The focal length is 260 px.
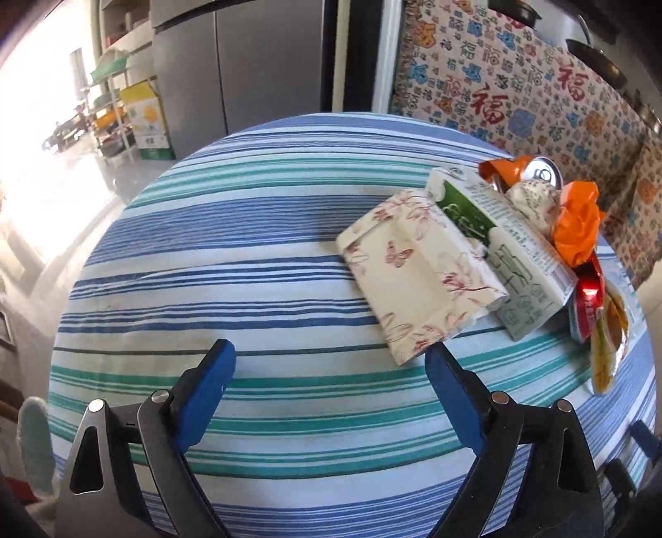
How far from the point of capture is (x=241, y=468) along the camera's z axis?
8.1 cm

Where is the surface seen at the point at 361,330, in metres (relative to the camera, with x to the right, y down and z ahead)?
(0.016, 0.026, 0.122)

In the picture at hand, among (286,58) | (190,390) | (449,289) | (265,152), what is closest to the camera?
(190,390)

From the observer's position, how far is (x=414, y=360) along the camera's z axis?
114 mm

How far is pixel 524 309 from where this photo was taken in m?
0.11

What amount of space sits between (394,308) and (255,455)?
0.09 metres

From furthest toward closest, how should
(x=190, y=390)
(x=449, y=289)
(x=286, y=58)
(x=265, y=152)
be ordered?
1. (x=286, y=58)
2. (x=265, y=152)
3. (x=449, y=289)
4. (x=190, y=390)

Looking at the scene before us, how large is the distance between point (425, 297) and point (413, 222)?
0.04 meters

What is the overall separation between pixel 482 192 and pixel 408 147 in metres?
0.14

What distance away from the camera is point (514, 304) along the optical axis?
0.384ft

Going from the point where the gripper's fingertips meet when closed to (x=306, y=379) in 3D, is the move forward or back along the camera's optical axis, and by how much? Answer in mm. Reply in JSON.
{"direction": "back", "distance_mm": 24}

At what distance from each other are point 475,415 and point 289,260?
0.389ft

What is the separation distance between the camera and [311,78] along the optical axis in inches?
26.82

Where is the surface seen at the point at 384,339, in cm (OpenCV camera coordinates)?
(2.7, 3.0, 12.0)

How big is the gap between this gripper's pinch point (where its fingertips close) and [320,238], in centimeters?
6.2

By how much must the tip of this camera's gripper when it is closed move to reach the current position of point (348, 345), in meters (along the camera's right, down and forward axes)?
(0.010, -0.003, -0.014)

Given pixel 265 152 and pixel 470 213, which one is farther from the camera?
pixel 265 152

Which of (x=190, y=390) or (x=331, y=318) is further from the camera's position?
(x=331, y=318)

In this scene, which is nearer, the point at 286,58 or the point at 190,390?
the point at 190,390

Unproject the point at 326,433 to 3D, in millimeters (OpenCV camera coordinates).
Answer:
(-1, 65, 93)

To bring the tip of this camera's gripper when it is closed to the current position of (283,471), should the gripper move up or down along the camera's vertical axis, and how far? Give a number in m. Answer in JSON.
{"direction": "down", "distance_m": 0.045}

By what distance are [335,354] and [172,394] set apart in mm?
72

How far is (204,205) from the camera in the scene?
17.1 cm

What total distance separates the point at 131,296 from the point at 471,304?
0.593 feet

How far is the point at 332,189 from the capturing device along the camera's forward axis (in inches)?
7.31

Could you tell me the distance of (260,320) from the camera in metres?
0.12

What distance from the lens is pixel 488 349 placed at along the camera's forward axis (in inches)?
4.77
